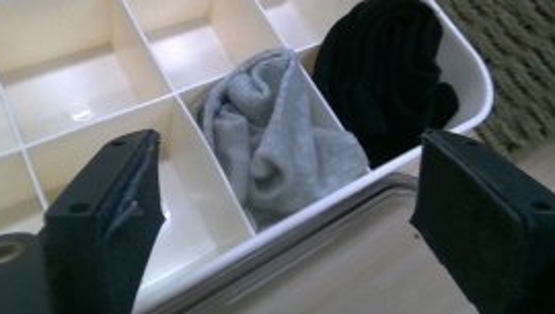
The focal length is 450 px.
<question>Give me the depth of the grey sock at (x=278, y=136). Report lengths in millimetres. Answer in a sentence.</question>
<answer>Along the camera's viewing axis, the grey sock at (x=278, y=136) is 155 mm out.</answer>
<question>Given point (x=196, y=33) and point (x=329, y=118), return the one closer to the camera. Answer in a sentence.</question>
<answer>Between point (x=196, y=33) and point (x=329, y=118), the lens is nearest to point (x=329, y=118).</answer>
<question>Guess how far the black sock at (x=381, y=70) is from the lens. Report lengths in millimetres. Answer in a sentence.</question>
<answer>The camera depth at the black sock at (x=381, y=70) is 188 mm.</answer>
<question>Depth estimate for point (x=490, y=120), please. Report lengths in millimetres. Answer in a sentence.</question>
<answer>In this image, the depth of point (x=490, y=120) is roughly 273 mm.</answer>
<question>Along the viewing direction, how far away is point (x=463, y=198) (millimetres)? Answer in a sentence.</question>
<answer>The depth of point (x=463, y=198) is 85 mm.</answer>
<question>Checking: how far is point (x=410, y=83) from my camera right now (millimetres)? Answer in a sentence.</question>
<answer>Point (x=410, y=83) sits 177 mm from the camera.</answer>
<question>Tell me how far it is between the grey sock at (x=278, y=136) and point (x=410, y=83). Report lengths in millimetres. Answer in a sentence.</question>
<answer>Taking depth into account, the grey sock at (x=278, y=136) and point (x=410, y=83) are 60 mm apart.</answer>
